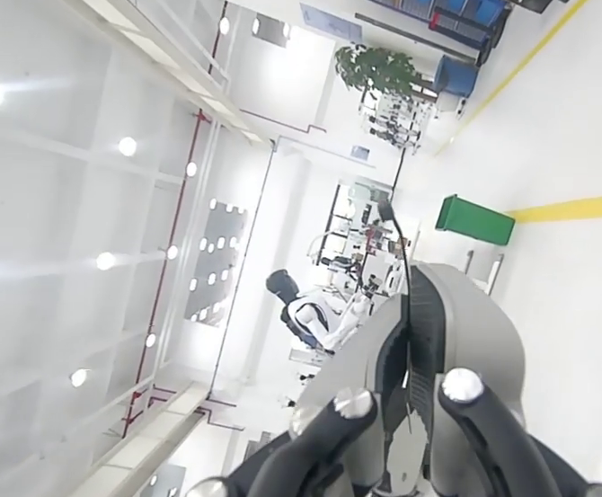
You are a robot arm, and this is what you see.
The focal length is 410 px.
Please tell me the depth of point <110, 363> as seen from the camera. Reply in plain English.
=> Measured from the camera, point <110, 363> is 7.04 meters away.
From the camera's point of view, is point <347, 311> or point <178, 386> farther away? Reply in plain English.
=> Of point <178, 386> and point <347, 311>, the camera is farther from point <178, 386>.
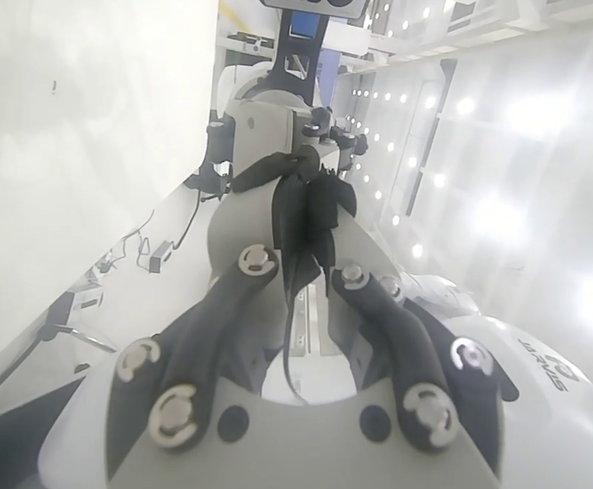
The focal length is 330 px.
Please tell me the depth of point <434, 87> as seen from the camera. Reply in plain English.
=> Measured from the camera, point <434, 87> is 5.48 meters away.
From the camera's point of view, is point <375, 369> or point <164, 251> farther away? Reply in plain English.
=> Of point <164, 251> and point <375, 369>, the camera is farther from point <164, 251>.
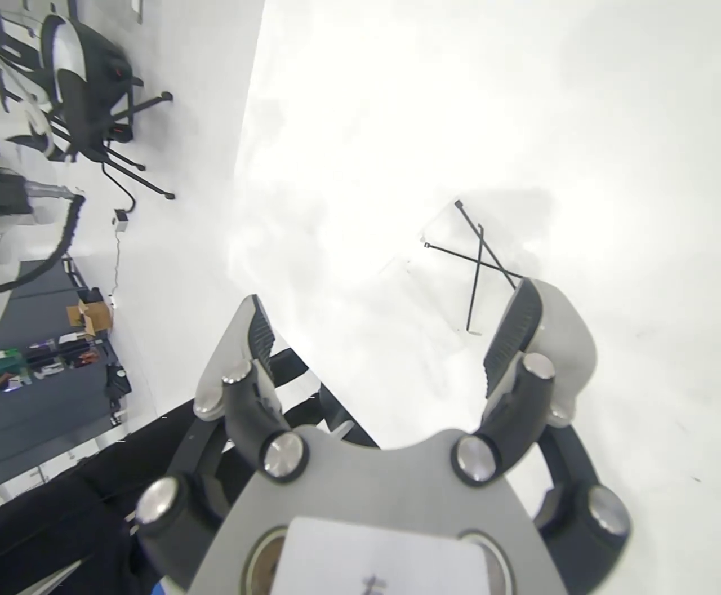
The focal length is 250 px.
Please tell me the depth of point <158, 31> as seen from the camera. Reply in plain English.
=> Measured from the camera, point <158, 31> is 1.55 meters away.
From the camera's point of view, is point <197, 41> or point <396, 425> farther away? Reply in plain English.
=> Of point <396, 425> and point <197, 41>, the camera is farther from point <197, 41>.
